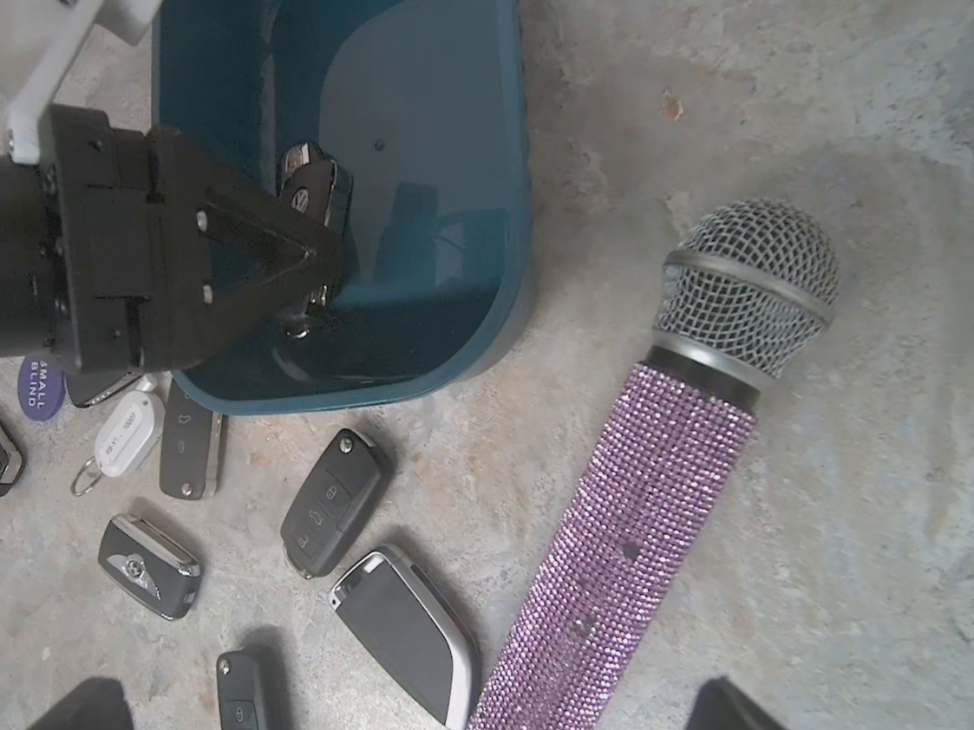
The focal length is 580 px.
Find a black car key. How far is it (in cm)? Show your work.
Location: (343, 489)
Edges: (295, 568), (369, 445)
Size in the image = sqrt((369 - 295)^2 + (568 - 445)^2) = 144 px
Real size: about 6.8 cm
Distance = focal length * real size / size in the image = 580 * 6.8 / 144 = 27.4 cm
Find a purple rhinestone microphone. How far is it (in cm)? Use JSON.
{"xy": [753, 269], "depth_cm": 16.9}
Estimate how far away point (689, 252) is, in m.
0.18
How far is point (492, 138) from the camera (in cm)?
26.3
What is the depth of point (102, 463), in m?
0.35
